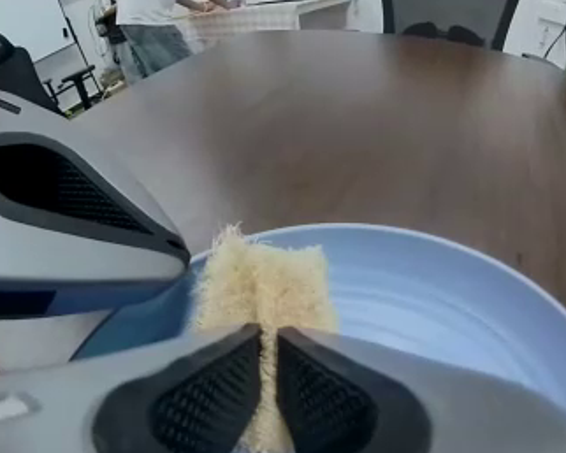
In the real scene, the pale blue plate seen at <468, 299> and the sponge seen at <262, 280> are separated by ten centimetres, point to point.
Looking through the camera, the pale blue plate seen at <468, 299> is about twelve centimetres away.
The camera's distance to the sponge seen at <262, 280> is greater than its distance to the surface at <132, 355> by six centimetres.
The direct distance between the surface at <463, 288> and the surface at <327, 60> works out to forty-three centimetres.
The camera is separated from the surface at <463, 288> by twelve centimetres.
Looking through the camera, the surface at <398, 195> is about nineteen centimetres away.
